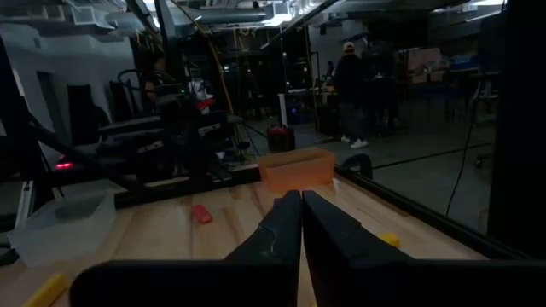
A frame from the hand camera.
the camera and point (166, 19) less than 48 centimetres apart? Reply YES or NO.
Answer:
NO
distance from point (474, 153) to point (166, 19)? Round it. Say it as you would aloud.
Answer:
three hundred seventy-five centimetres
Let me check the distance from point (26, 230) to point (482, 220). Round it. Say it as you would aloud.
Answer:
two hundred forty-five centimetres
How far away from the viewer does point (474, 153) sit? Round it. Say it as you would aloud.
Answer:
three hundred thirty-seven centimetres
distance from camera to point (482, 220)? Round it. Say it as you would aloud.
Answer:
one hundred ninety-six centimetres
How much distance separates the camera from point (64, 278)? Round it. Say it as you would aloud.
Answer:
forty-one centimetres
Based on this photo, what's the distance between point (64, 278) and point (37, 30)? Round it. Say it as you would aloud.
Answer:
five hundred seventy-five centimetres
